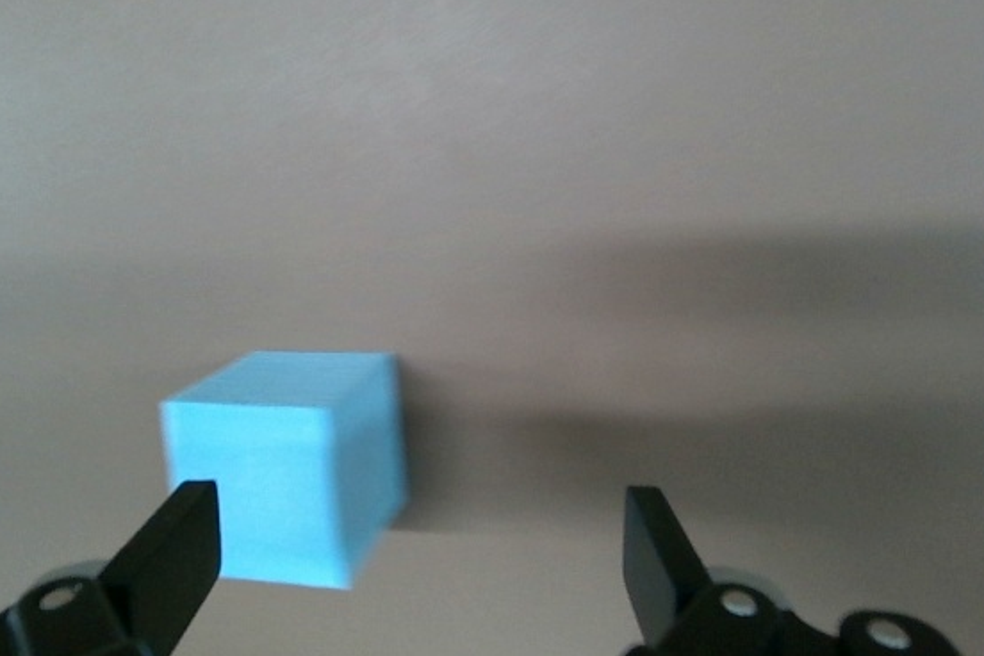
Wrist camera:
Operator: How should I move — left/right, up/down — so the gripper aims at the sky-blue block? A rough figure will do. Reply in plain English.
Robot: Translate 4 centimeters left and 0 centimeters up.
Operator: remaining TCP advance to the sky-blue block? A rough figure will do. Reply in plain English.
Robot: Approx. 4 centimeters.
